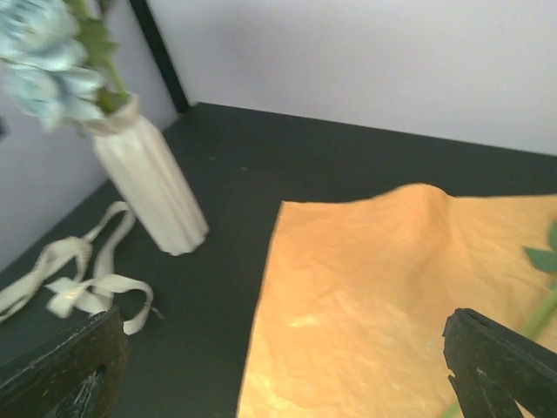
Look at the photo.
Which side of centre, right or left, is the only one the vase is present in? Left.
If only the right half of the picture were blacked out, would the vase be mostly blacked out too? No.
